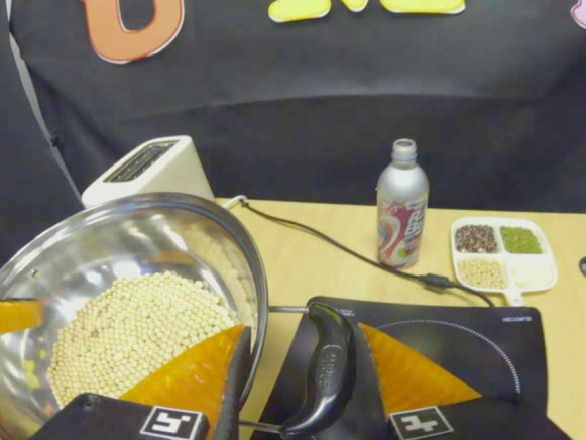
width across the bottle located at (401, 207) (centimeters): 6
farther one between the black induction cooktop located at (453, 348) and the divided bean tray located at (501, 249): divided bean tray
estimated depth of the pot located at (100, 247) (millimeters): 287
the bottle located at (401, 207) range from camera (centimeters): 37
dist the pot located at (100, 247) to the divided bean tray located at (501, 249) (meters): 0.52
